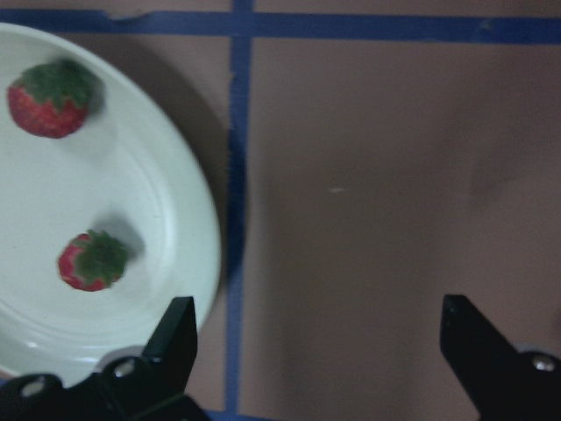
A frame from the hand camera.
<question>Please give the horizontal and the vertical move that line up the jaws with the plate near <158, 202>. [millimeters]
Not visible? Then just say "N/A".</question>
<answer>Approximately 77 millimeters to the left and 32 millimeters up.</answer>
